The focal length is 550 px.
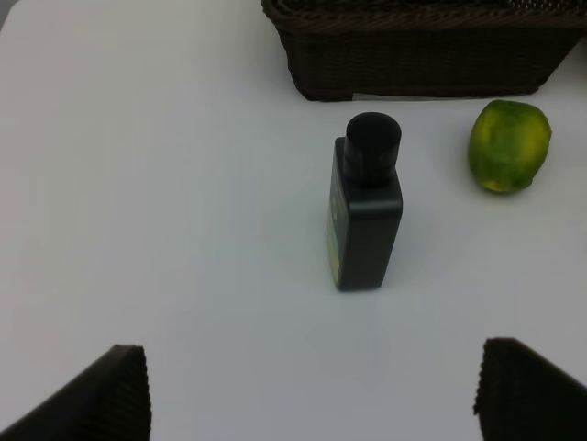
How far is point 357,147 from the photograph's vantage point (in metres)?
0.32

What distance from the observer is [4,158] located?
483 millimetres

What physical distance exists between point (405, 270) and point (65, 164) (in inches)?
11.80

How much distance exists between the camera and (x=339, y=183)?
356 mm

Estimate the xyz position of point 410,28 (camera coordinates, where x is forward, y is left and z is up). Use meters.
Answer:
(0.446, -0.089, 0.154)

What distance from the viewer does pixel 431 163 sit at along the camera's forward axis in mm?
489

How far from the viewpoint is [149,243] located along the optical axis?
0.43 meters

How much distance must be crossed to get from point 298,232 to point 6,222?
23.0 cm

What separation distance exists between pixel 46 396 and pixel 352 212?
230mm

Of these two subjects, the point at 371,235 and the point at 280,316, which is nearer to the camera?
the point at 371,235

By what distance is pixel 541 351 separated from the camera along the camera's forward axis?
1.271 ft

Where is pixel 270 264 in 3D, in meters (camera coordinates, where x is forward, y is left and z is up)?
(0.426, 0.022, -0.031)

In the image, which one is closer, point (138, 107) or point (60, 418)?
point (60, 418)

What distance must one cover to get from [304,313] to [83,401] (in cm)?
31.2

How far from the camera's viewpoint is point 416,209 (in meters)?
0.46

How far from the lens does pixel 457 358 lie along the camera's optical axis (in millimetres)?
383
